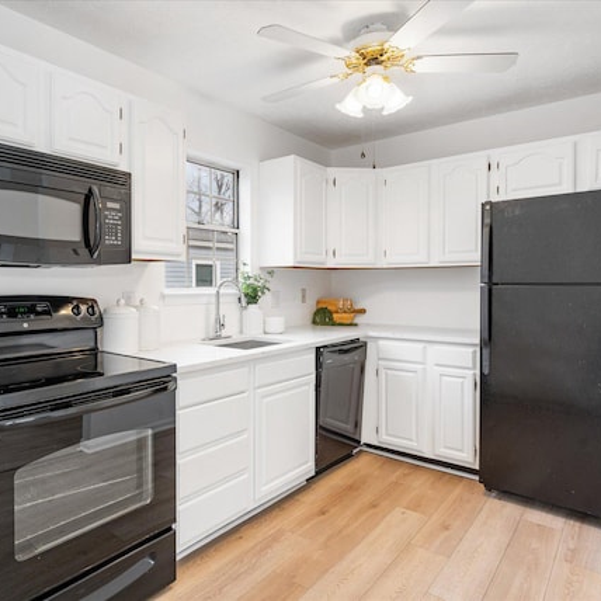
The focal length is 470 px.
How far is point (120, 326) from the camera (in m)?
2.33
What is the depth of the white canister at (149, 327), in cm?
246.0
